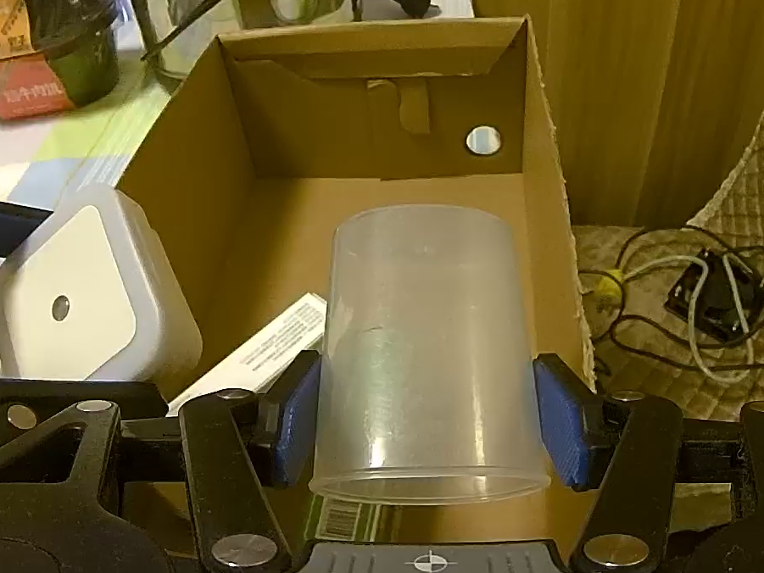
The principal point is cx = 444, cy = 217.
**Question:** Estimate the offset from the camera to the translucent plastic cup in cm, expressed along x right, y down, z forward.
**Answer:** (0.0, 3.9, 11.9)

